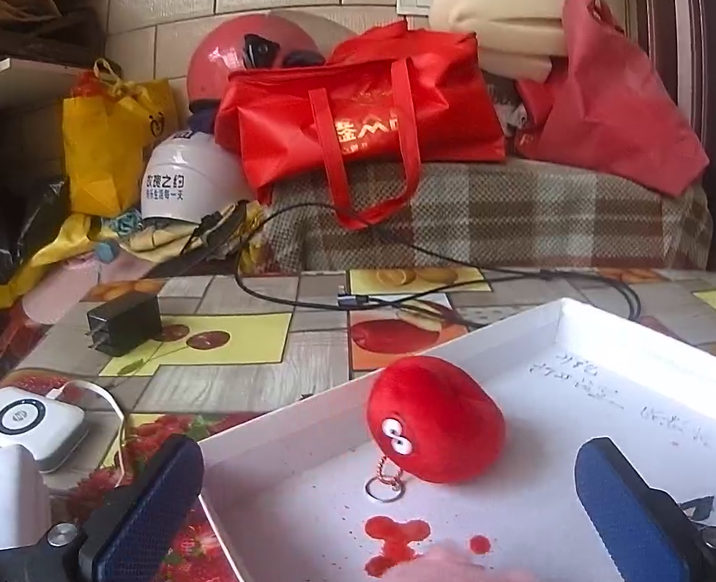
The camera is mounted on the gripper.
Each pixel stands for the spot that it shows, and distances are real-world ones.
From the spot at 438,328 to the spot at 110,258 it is 53 centimetres.
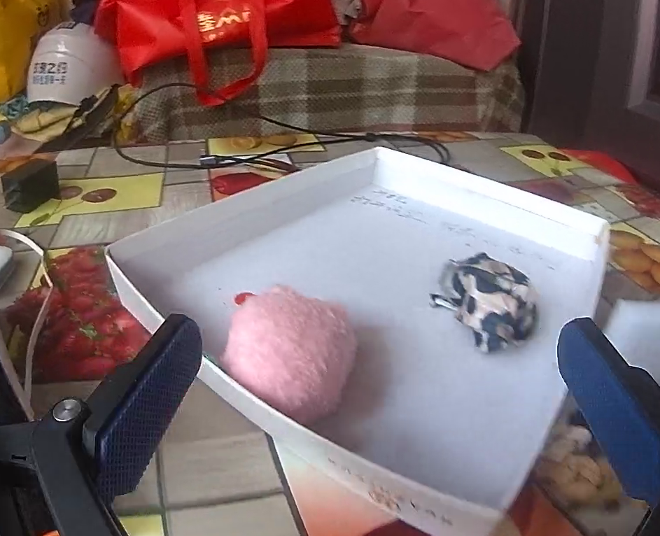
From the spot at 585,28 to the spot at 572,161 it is 41 centimetres.
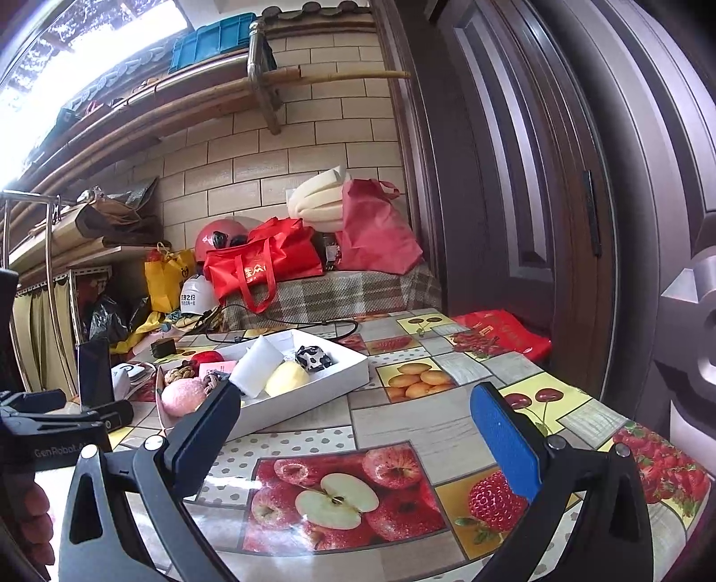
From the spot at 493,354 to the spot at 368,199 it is 65 centimetres.
